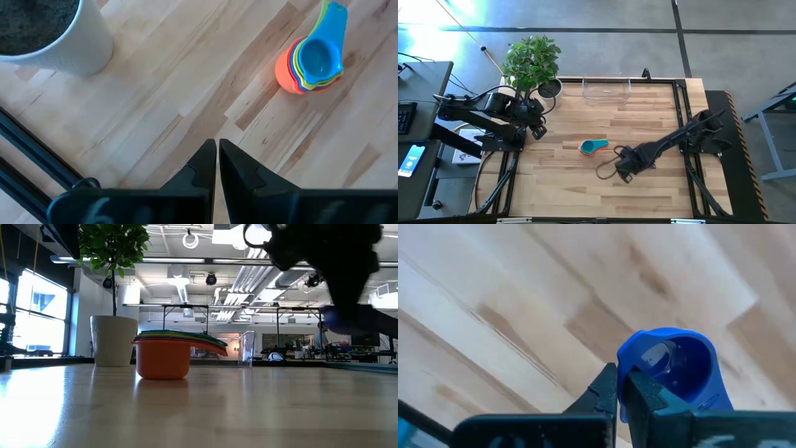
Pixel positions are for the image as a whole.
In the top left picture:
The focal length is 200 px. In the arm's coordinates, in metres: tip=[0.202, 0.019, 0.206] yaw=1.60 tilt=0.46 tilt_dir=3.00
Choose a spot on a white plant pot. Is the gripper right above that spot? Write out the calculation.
White plant pot: at (49, 34)
Where the gripper would land: (196, 139)
Error right in the image ≈ -0.160 m
Error up in the image ≈ 0.113 m
Image right, in the arm's axes = (cos(yaw), sin(yaw)) = (cos(1.60), sin(1.60)) = (-0.029, 1.000)
Image up, in the arm's axes = (-sin(yaw), cos(yaw)) = (-1.000, -0.029)
Move = error right × image right + error up × image up = -0.160 × (-0.029, 1.000) + 0.113 × (-1.000, -0.029) = (-0.108, -0.163) m
New position = tip + move = (0.202, 0.019) + (-0.108, -0.163) = (0.094, -0.144) m
Distance to move = √((-0.108)² + (-0.163)²) = 0.196 m
Lined up (within 0.02 m)? 0.196 ≥ 0.02, so no
